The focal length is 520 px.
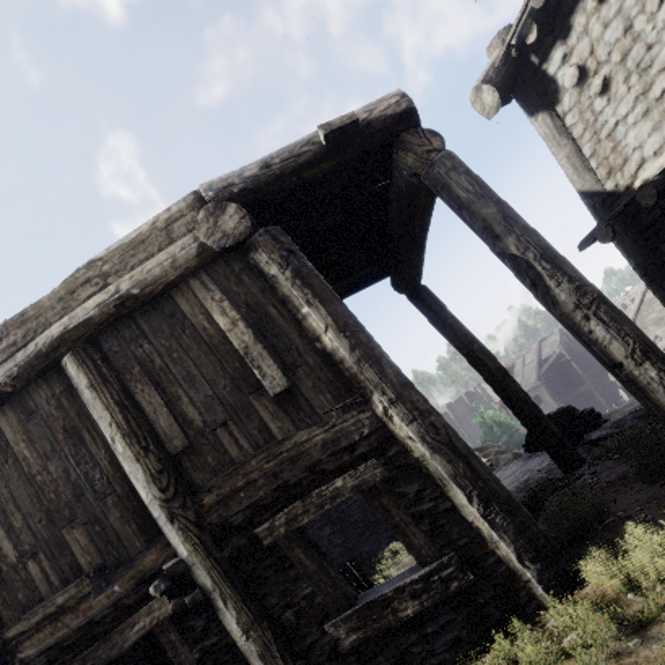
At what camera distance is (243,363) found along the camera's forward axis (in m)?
5.45

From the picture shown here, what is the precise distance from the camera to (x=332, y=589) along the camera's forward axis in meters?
4.70

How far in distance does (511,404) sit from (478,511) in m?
5.11

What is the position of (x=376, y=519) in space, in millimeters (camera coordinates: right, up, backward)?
(1198, -5152, -13661)

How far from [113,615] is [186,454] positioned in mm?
1766

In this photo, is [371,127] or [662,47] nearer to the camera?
[371,127]

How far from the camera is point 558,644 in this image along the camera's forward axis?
3.73 meters

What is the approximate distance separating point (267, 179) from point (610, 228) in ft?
17.8

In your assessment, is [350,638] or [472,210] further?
[472,210]

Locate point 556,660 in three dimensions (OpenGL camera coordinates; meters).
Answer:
(1.65, -2.41, -3.50)

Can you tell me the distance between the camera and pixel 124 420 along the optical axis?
17.6 ft

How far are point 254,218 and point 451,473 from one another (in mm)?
3625

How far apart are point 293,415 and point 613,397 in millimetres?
50914

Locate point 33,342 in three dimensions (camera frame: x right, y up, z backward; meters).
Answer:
(-3.30, -0.14, -5.84)

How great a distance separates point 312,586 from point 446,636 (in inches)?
51.9

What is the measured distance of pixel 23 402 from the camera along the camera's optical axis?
571 centimetres

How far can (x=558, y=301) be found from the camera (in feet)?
16.7

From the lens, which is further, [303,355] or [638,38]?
[638,38]

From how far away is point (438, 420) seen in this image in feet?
16.3

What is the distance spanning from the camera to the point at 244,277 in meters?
5.69

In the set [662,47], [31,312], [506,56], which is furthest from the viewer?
[506,56]

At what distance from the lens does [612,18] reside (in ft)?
23.7

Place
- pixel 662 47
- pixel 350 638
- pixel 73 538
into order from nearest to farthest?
1. pixel 350 638
2. pixel 73 538
3. pixel 662 47
